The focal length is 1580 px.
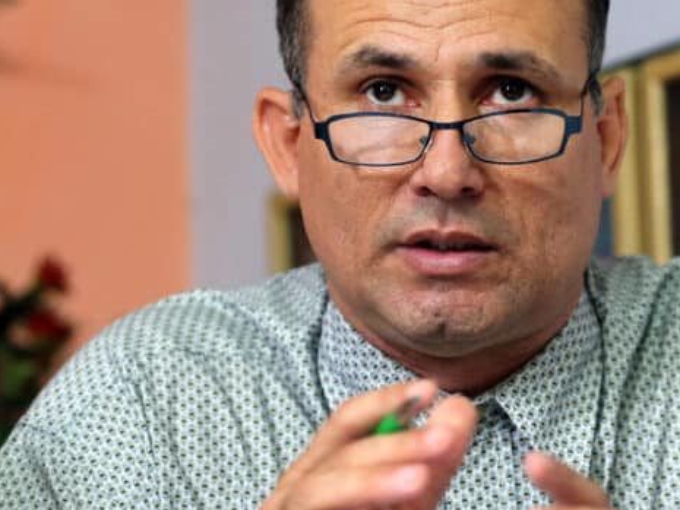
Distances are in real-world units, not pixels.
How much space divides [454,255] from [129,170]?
2.01 metres

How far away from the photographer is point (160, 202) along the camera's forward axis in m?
3.28

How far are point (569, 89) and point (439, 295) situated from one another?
0.73ft

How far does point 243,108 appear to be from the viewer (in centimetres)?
313

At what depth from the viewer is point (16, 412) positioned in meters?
2.72

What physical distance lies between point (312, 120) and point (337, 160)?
0.07m

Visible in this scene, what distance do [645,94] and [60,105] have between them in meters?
1.37

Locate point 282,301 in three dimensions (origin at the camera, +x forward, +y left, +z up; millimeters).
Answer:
(1610, 58, -48)

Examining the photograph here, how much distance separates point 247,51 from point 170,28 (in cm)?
27

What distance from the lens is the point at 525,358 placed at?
56.5 inches

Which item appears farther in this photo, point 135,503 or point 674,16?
point 674,16

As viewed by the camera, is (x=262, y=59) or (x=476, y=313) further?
(x=262, y=59)

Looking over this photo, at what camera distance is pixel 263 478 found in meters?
1.42

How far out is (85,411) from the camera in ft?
4.72

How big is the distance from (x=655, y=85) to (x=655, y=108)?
0.03 m

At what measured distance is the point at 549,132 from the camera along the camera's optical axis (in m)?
1.35

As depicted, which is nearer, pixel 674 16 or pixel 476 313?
pixel 476 313

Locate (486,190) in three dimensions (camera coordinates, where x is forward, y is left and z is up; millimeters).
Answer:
(1308, -122, 54)

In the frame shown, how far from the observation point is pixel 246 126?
3132 millimetres

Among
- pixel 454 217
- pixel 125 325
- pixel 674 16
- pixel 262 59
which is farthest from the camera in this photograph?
pixel 262 59

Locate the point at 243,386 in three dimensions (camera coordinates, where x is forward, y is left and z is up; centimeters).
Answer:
(148, 9, -12)

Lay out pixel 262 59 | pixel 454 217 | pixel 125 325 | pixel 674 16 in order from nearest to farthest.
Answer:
pixel 454 217 → pixel 125 325 → pixel 674 16 → pixel 262 59

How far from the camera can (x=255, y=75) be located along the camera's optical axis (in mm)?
3092
